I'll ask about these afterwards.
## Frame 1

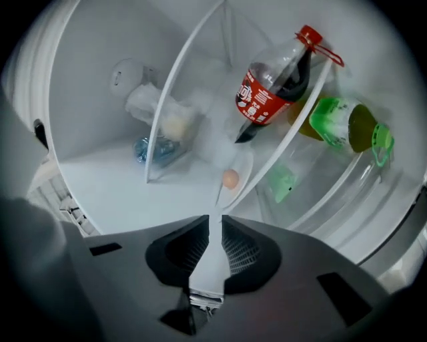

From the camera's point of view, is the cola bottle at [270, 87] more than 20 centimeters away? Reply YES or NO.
NO.
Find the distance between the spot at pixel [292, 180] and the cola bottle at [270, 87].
Roughly 25.6 centimeters.
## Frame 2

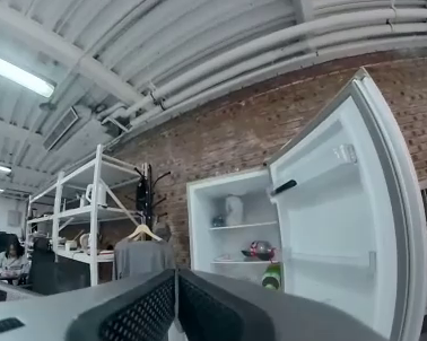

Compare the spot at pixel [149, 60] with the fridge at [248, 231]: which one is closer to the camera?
The fridge at [248, 231].
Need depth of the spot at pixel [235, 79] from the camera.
Roughly 155.3 centimeters.
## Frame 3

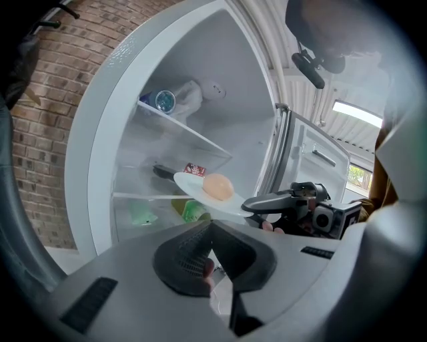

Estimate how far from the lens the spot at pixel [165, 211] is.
Roughly 51.6 centimeters.
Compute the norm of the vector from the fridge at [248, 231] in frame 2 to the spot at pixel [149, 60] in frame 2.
Roughly 181.0 centimeters.
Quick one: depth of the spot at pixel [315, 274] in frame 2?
Roughly 43.1 centimeters.
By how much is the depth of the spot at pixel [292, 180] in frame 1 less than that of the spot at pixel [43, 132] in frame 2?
165.7 centimeters.
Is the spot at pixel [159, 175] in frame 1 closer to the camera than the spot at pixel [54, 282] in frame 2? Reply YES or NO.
YES.
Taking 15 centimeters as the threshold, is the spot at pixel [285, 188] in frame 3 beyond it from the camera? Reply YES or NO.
YES.
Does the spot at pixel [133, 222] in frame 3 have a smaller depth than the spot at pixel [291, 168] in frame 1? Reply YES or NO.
YES.
